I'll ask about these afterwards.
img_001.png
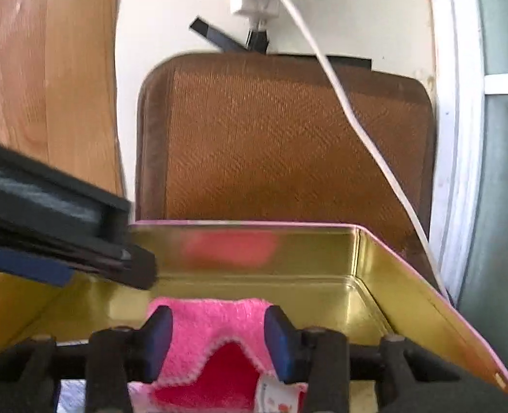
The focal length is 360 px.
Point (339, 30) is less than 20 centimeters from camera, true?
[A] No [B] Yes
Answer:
[A] No
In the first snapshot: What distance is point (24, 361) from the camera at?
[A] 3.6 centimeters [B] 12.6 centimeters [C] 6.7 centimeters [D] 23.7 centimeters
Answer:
[C] 6.7 centimeters
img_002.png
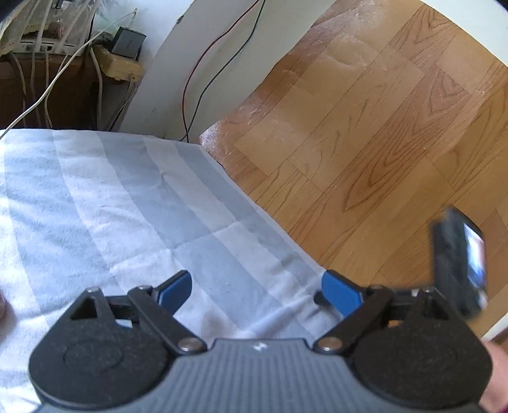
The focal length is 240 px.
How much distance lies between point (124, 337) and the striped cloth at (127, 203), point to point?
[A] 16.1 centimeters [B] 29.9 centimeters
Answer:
[A] 16.1 centimeters
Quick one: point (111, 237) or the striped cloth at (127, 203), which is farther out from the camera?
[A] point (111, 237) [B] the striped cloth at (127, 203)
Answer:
[B] the striped cloth at (127, 203)
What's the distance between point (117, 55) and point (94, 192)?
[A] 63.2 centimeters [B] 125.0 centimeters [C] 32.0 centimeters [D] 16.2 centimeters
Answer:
[C] 32.0 centimeters
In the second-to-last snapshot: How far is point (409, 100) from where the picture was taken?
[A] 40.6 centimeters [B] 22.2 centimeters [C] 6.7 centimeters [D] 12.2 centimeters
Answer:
[A] 40.6 centimeters
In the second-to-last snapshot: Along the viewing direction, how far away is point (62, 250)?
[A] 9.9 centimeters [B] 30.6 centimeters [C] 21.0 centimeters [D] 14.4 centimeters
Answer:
[A] 9.9 centimeters
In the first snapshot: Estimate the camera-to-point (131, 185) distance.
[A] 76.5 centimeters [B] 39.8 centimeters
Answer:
[B] 39.8 centimeters
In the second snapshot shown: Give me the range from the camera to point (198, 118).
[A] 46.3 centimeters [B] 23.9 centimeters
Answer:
[A] 46.3 centimeters
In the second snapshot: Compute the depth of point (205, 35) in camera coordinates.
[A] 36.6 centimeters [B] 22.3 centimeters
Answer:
[A] 36.6 centimeters
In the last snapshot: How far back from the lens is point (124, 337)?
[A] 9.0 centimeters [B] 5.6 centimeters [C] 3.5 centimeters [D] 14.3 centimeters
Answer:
[B] 5.6 centimeters
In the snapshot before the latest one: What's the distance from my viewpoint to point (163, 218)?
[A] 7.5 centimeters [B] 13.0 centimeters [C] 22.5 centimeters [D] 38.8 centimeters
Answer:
[D] 38.8 centimeters
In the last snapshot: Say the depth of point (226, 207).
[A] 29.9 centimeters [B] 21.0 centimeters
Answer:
[A] 29.9 centimeters
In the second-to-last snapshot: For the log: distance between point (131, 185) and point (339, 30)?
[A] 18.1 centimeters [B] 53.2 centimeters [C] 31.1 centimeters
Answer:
[C] 31.1 centimeters
